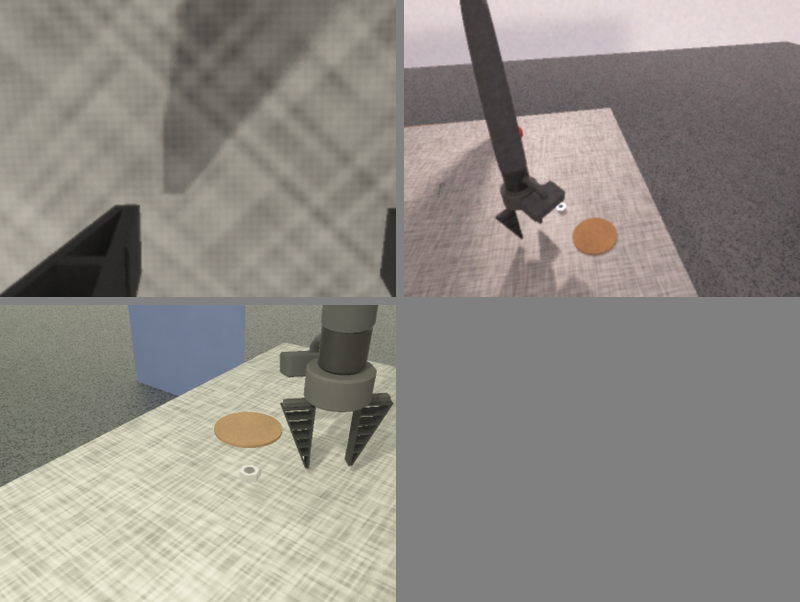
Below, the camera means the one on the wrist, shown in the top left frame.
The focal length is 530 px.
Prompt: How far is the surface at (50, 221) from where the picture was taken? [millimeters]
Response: 110

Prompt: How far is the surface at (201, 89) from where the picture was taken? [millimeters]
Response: 100

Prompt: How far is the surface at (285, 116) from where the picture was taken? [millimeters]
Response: 102

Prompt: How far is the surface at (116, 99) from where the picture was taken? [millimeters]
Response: 101

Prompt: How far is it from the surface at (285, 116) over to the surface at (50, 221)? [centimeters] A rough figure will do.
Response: 5

